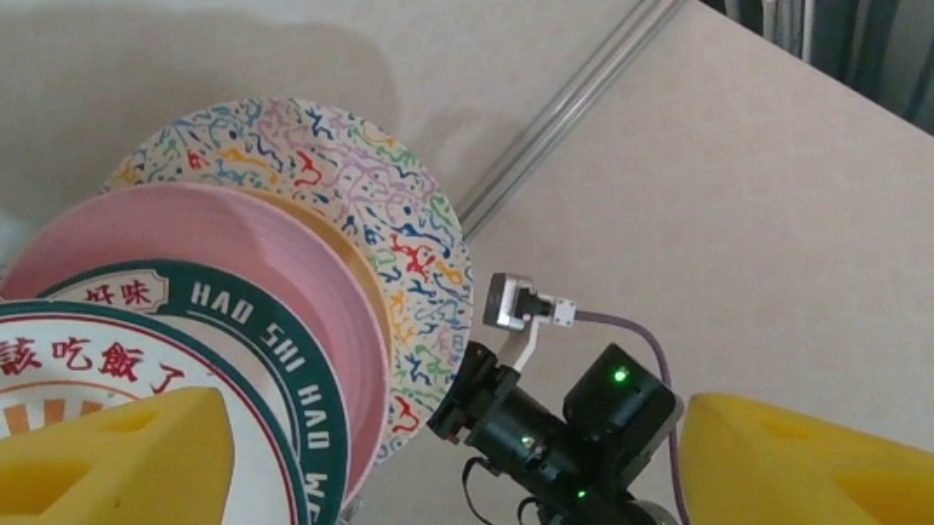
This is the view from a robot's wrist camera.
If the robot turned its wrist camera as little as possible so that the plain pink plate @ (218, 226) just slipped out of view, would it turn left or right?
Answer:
right
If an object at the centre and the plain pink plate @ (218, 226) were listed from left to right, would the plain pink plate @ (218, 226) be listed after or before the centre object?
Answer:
before
